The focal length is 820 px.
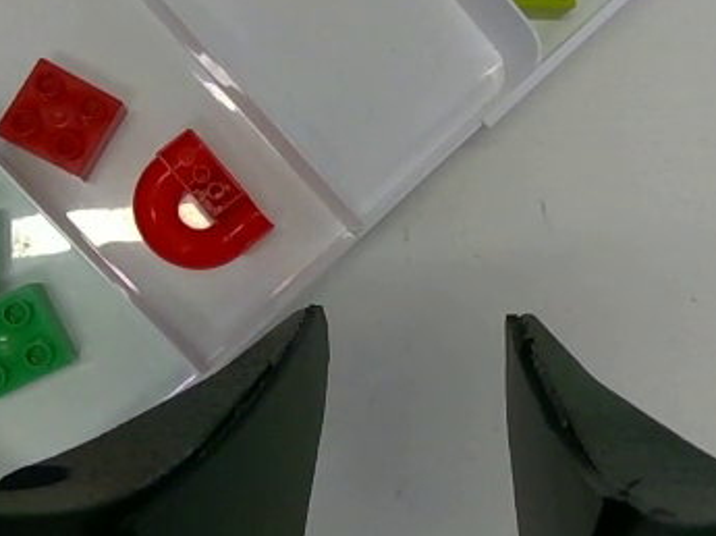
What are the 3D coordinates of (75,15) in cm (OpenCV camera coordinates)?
(-10.7, -9.7, 31.8)

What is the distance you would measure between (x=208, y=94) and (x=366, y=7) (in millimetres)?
75

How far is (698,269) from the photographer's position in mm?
368

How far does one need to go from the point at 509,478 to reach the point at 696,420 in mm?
95

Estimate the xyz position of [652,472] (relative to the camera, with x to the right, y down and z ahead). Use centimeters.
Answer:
(2.8, 1.9, 7.5)

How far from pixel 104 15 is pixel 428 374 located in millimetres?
193

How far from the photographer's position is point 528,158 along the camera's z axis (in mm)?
353

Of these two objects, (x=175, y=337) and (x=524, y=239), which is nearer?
(x=175, y=337)

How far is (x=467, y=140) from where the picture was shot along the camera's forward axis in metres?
0.349

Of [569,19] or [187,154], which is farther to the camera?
[569,19]

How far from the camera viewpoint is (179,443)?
0.290ft

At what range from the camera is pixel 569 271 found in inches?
14.02

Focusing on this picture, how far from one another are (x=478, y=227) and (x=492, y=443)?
93 millimetres

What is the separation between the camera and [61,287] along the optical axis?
1.038 feet

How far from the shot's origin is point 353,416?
33.9 centimetres

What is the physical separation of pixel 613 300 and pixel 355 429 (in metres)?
0.128

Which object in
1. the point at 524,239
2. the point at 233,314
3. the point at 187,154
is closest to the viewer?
the point at 187,154

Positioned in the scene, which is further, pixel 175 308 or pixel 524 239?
pixel 524 239

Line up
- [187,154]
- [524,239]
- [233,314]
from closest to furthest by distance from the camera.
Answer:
[187,154] → [233,314] → [524,239]

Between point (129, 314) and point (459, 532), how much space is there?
16.2 centimetres

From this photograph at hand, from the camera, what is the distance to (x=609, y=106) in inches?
14.17

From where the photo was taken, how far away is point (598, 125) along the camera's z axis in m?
0.359

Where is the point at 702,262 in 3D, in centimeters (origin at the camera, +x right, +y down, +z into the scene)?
(16.2, -0.2, 36.8)
